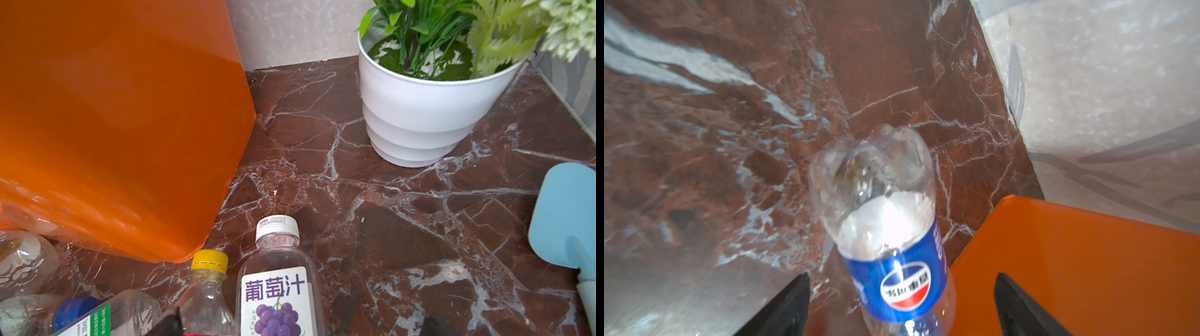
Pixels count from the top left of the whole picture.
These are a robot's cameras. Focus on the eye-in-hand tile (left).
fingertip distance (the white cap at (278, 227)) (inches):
4.8
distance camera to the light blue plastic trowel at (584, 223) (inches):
8.1
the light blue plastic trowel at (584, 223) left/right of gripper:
right
